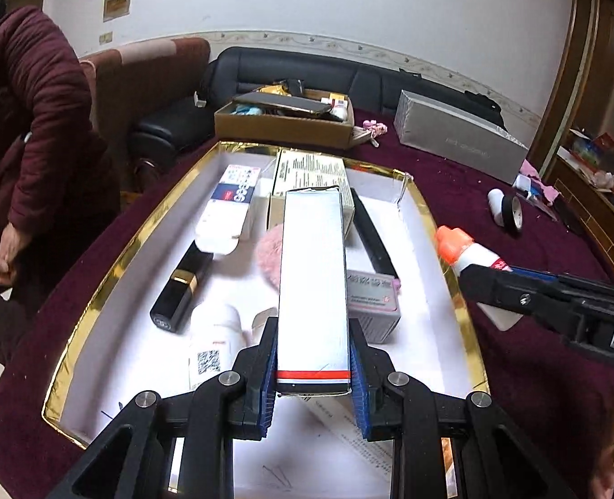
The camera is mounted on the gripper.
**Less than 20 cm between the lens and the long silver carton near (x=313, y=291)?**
Yes

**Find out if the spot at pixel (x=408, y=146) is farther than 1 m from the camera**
No

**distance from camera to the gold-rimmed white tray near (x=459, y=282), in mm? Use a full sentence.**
From the viewpoint of this photo, the gold-rimmed white tray near (x=459, y=282) is 127 mm away.

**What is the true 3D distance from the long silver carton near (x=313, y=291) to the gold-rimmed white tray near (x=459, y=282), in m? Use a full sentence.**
The actual distance between the long silver carton near (x=313, y=291) and the gold-rimmed white tray near (x=459, y=282) is close to 0.080 m.

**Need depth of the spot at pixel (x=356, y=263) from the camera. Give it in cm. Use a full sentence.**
From the viewpoint of this photo, the spot at pixel (x=356, y=263) is 23.6 cm away.

